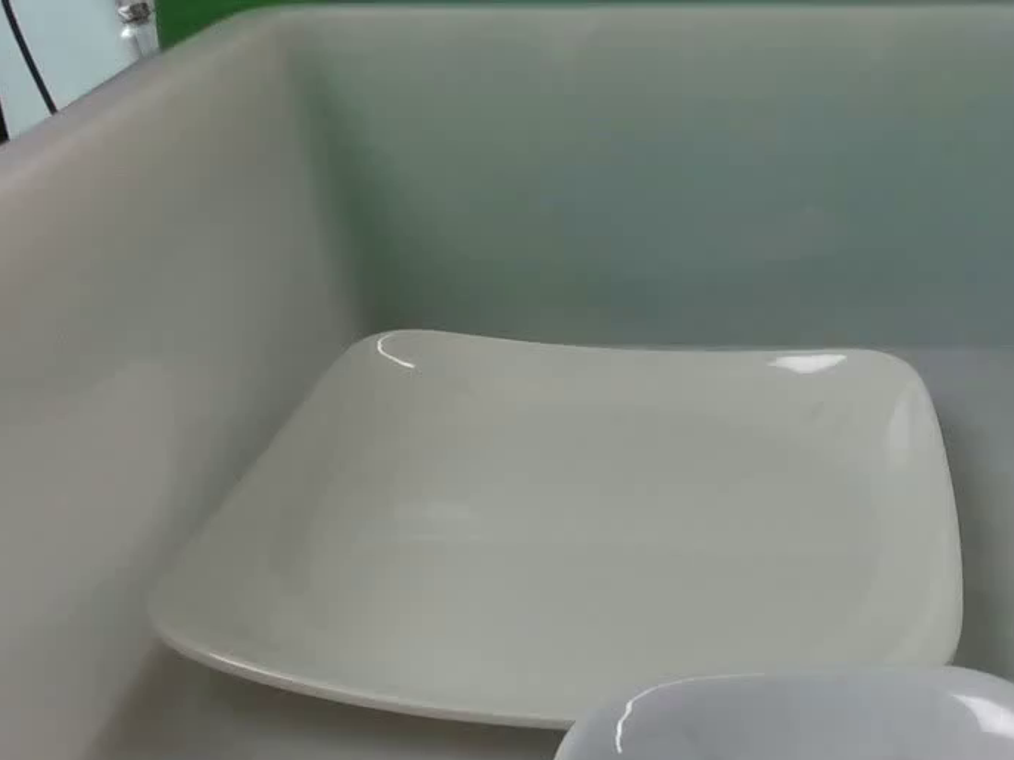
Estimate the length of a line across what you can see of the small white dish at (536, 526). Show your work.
True span: about 24.4 cm
Opposite edges: (213, 518), (958, 549)
Span in pixels = sqrt((958 - 213)^2 + (549 - 518)^2) = 746 px
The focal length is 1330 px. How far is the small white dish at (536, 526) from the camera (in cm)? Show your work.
Distance from the camera = focal length * true span / span in pixels = 1330 * 24.4 / 746 = 43.5 cm
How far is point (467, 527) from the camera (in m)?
0.463
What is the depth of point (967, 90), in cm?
56.8
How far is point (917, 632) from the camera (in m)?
0.387
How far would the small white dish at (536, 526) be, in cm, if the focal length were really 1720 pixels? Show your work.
Distance from the camera = focal length * true span / span in pixels = 1720 * 24.4 / 746 = 56.3 cm
